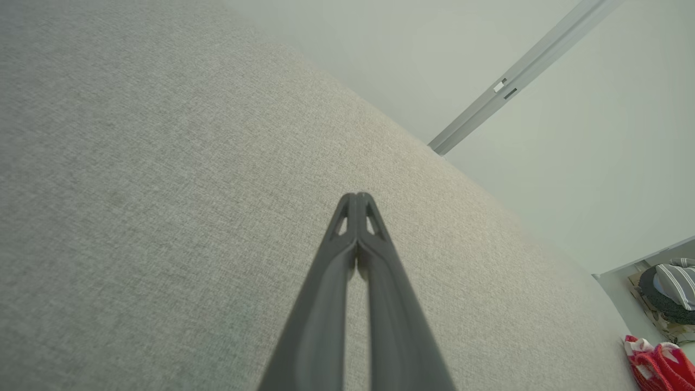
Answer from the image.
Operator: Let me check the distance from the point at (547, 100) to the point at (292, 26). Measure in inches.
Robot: 23.7 in
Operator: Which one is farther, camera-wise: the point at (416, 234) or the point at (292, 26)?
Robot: The point at (292, 26)
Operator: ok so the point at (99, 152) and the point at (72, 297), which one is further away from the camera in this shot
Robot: The point at (99, 152)
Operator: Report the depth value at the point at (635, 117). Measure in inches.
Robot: 22.3 in
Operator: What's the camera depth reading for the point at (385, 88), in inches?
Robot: 26.3 in
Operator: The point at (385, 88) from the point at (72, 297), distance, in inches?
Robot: 26.5 in
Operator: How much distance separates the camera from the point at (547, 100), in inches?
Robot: 23.0 in
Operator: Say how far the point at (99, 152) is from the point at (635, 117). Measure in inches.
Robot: 35.4 in
